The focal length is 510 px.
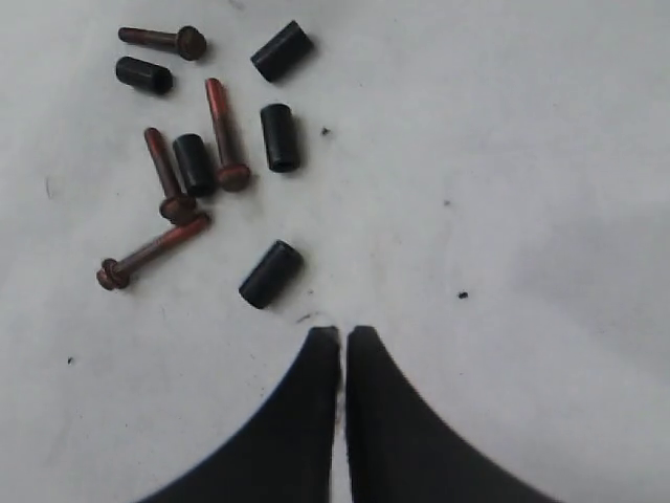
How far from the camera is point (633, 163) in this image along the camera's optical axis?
0.759ft

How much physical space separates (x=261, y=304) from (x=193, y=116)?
0.440ft

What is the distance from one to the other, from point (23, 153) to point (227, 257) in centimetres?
19.5

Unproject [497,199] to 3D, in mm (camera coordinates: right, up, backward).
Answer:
(76, 14, -248)

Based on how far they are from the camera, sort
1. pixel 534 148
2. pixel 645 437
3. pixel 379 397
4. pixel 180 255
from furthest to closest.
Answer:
pixel 180 255
pixel 534 148
pixel 645 437
pixel 379 397

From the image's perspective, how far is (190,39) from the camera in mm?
322

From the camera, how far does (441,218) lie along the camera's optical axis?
256mm

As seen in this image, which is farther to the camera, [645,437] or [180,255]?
[180,255]

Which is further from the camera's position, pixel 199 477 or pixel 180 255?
pixel 180 255

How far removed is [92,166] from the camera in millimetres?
347

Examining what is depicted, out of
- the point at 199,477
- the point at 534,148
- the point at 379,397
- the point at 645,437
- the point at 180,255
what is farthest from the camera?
the point at 180,255

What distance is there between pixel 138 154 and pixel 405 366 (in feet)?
0.712

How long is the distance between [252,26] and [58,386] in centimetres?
25.2

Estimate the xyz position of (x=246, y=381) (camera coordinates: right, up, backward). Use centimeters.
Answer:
(-5.0, -8.1, -27.3)

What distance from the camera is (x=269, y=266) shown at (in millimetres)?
267

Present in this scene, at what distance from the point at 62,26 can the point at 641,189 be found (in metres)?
0.402

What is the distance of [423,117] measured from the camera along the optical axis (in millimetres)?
272

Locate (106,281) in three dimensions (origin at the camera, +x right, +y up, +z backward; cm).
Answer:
(-13.8, -3.1, -30.4)

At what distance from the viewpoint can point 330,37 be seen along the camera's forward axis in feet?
0.996

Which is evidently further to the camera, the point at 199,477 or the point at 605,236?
the point at 605,236

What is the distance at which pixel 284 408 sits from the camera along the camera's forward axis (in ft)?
0.270

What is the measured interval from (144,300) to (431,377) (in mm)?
175

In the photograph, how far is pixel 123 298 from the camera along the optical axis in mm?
314
